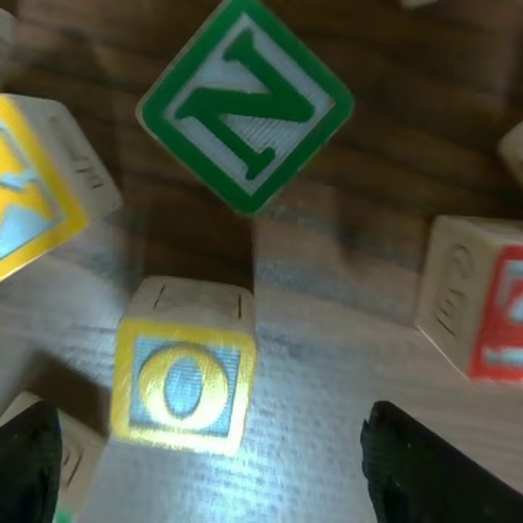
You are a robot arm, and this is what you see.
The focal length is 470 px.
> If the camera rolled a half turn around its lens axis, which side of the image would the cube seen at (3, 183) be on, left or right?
Right.
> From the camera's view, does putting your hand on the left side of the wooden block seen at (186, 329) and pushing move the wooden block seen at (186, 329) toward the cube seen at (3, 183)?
No.
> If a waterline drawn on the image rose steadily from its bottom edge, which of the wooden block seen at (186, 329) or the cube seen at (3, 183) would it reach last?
The cube.
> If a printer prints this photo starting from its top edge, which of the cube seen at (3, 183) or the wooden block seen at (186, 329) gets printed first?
The cube.
